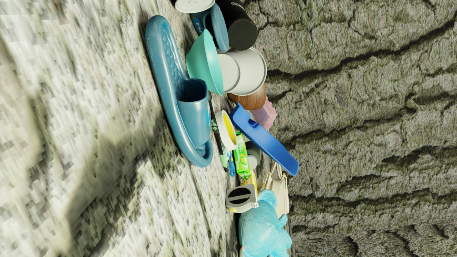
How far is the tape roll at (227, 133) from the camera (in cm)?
74.9
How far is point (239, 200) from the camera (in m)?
0.658
